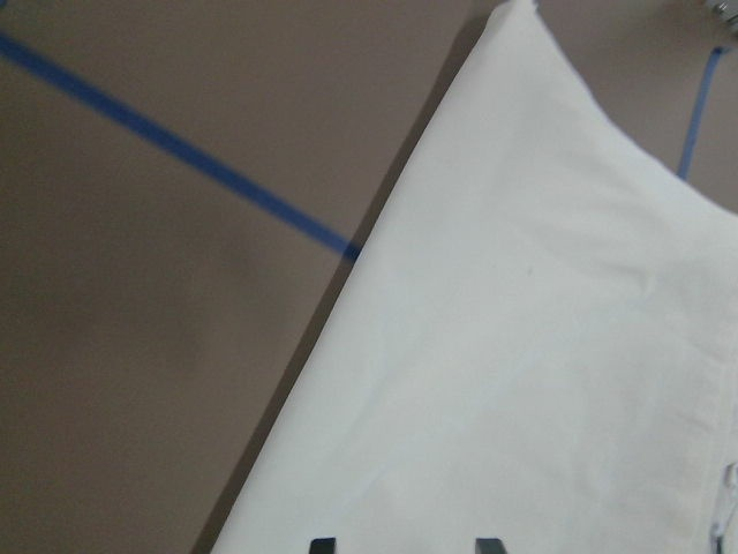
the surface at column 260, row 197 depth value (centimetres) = 26.7
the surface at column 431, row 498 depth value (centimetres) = 27.7
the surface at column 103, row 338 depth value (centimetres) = 22.8
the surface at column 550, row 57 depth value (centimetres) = 37.0
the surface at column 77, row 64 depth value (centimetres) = 24.2
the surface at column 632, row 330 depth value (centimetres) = 35.8
